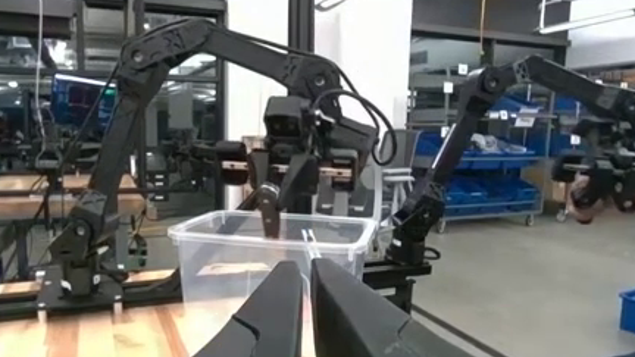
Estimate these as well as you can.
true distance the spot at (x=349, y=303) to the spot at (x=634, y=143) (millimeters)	843
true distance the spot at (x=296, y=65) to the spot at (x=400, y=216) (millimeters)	409
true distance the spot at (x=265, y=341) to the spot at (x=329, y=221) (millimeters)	608
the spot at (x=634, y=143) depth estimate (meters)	0.775
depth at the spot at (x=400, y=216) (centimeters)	91.6
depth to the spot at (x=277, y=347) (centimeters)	6.4
